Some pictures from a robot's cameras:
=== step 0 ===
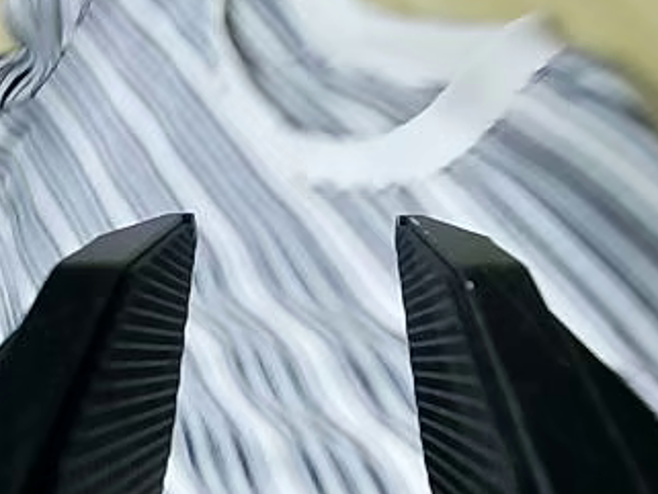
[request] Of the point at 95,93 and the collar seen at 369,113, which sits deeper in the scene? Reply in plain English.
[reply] The more distant is the point at 95,93.
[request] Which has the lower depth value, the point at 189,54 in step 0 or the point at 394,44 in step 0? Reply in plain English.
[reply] the point at 394,44 in step 0
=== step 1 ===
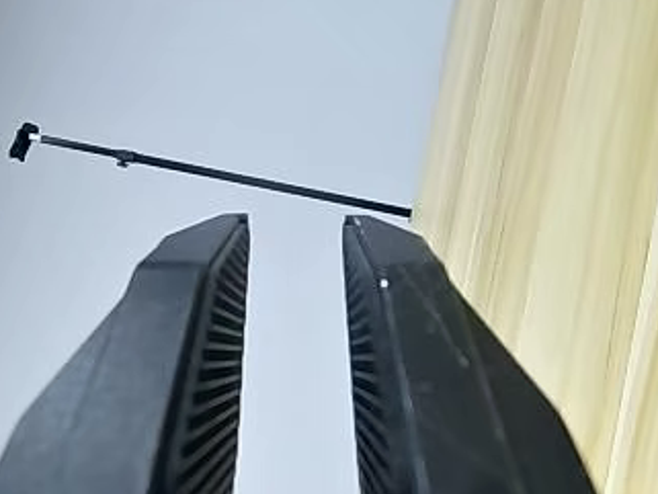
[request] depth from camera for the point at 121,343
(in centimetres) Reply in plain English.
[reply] Its depth is about 6.4 centimeters.
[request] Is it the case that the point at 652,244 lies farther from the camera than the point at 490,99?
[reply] no
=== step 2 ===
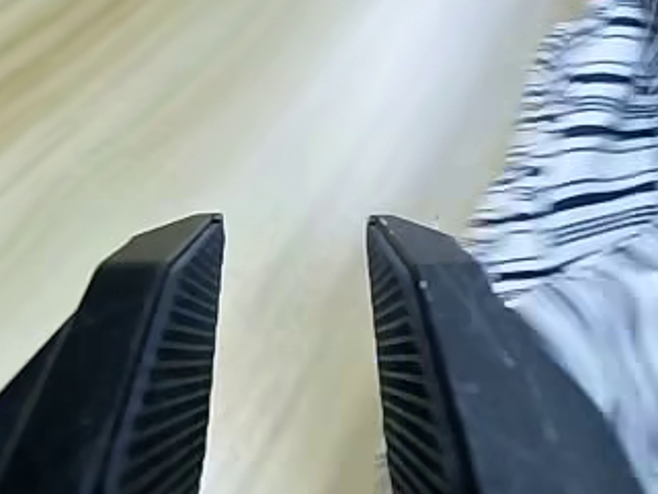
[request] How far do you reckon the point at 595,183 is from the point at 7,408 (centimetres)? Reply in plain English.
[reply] approx 19.4 centimeters
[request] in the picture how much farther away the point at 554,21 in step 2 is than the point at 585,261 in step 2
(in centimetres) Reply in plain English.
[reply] I'd say 8.5 centimeters.
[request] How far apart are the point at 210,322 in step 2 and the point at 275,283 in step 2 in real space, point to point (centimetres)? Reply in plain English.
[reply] My estimate is 9.9 centimeters.
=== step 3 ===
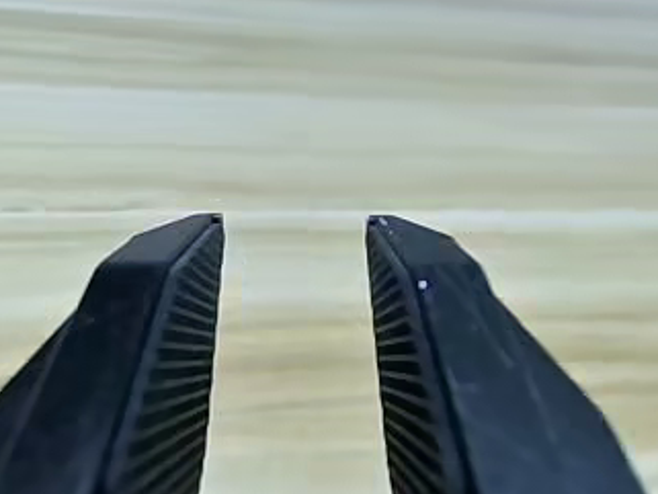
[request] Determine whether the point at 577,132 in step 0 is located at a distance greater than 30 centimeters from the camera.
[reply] no
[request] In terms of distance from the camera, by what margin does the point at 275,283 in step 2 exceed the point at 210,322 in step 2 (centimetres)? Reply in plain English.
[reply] That's about 9.9 centimeters.
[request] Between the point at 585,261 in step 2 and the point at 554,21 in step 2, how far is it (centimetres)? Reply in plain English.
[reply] Close to 13.7 centimeters.
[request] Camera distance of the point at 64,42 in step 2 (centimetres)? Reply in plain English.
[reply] Estimated at 24.0 centimeters.
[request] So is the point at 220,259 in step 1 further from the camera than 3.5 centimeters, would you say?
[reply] yes
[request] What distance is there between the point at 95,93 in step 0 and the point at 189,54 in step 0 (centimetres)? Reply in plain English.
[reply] Somewhere around 7.0 centimeters.
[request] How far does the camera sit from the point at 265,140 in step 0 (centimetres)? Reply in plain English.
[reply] Somewhere near 23.2 centimeters.
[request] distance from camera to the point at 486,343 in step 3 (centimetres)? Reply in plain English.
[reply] 6.6 centimeters or so.
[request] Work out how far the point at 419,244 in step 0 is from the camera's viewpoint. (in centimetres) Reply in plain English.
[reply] Depth: 8.9 centimeters.
